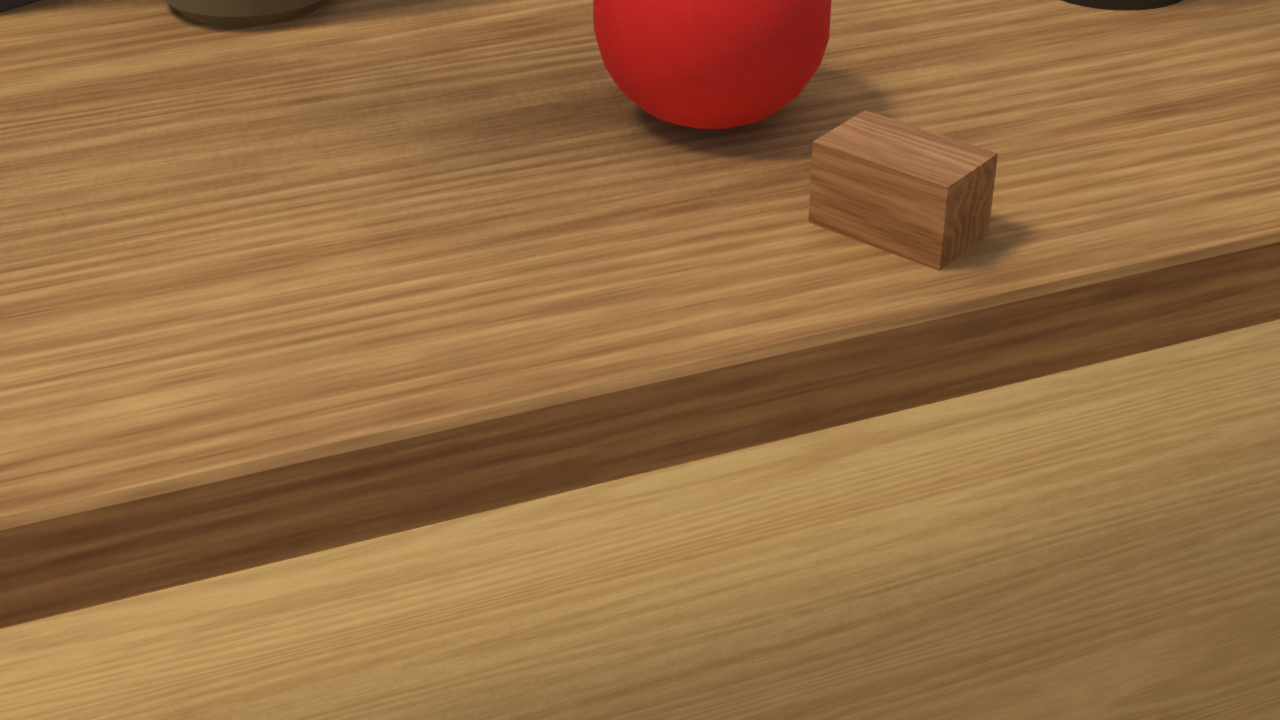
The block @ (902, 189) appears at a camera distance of 47.5 centimetres.
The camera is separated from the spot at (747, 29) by 50.9 centimetres.
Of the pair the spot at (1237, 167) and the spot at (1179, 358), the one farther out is the spot at (1179, 358).
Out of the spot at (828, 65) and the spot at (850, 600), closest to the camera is the spot at (828, 65).
